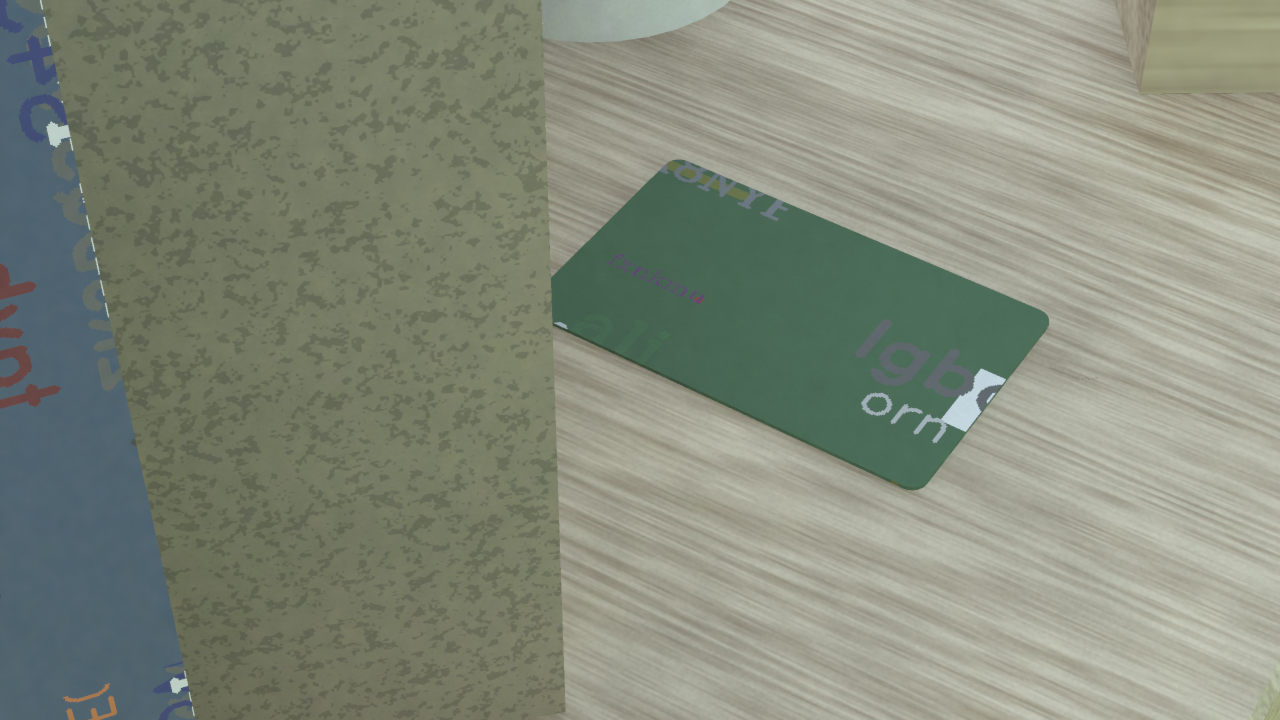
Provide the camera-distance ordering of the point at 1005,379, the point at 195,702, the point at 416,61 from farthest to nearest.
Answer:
the point at 1005,379 > the point at 195,702 > the point at 416,61

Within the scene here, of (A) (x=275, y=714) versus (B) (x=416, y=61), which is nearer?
(B) (x=416, y=61)

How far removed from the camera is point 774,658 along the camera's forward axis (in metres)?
0.397

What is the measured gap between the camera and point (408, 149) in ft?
0.986

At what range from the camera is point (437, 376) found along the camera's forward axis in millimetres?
329

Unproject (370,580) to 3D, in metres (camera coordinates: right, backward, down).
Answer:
(-0.040, -0.356, 0.033)

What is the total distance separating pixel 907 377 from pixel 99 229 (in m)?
0.186

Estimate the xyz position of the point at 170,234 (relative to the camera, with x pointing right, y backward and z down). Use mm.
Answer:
(-59, -302, -16)

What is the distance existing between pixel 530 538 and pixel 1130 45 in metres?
0.216

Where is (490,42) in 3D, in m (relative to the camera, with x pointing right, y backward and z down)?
(-0.018, -0.292, -0.039)

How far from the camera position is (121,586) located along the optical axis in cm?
22.2

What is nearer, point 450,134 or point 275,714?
point 450,134

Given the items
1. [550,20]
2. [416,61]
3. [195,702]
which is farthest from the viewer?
[550,20]

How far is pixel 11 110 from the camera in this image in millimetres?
182

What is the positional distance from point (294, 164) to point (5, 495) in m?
0.097

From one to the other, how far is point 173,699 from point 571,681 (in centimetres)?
16.3

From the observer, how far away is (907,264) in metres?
0.464

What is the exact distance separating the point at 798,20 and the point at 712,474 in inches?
5.35

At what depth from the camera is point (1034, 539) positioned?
0.415m

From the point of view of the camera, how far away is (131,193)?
296mm

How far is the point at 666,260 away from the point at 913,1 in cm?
10.2

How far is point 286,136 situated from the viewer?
0.967 feet

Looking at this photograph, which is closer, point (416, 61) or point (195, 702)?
point (416, 61)
